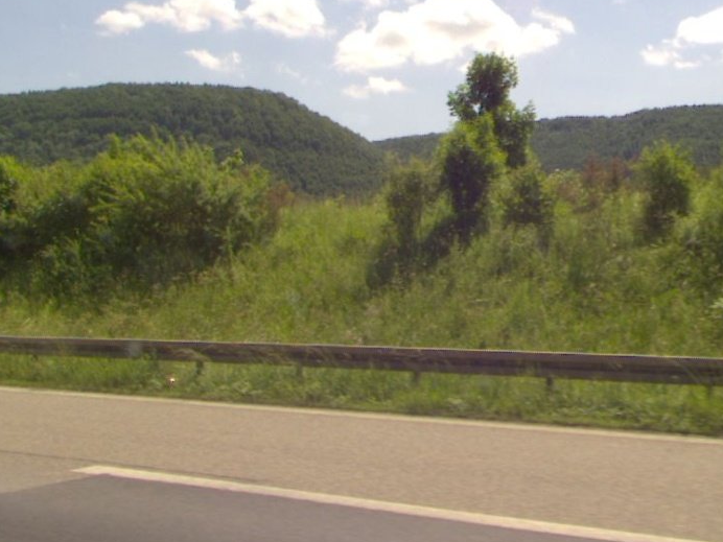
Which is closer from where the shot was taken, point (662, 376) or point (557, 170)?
point (662, 376)

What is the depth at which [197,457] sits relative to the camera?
9660mm

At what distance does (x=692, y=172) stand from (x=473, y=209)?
172 inches

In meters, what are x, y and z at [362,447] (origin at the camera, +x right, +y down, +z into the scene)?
(0.01, 1.69, 10.20)

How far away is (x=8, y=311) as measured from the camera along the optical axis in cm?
2438

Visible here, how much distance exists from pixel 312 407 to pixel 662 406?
476cm

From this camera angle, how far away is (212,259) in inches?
924

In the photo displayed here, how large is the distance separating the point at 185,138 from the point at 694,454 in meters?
17.5

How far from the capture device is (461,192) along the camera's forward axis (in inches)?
810

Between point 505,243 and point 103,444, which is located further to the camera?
point 505,243

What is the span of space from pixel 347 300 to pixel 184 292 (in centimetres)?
487

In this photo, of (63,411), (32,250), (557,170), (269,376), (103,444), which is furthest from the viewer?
(32,250)

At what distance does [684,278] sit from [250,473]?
31.6 ft

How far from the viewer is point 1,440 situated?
1111 centimetres

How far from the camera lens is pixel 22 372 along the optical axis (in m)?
17.9

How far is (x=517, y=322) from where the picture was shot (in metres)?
16.6

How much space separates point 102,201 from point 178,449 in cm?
1642

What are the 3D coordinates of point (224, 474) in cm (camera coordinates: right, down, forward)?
(-115, 165, 880)

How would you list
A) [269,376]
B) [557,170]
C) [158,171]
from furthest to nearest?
[158,171], [557,170], [269,376]

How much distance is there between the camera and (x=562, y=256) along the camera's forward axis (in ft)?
58.4

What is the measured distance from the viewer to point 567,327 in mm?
15931

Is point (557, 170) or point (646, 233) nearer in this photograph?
point (646, 233)

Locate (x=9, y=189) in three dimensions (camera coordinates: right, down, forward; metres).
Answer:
(-9.44, -2.12, 28.77)
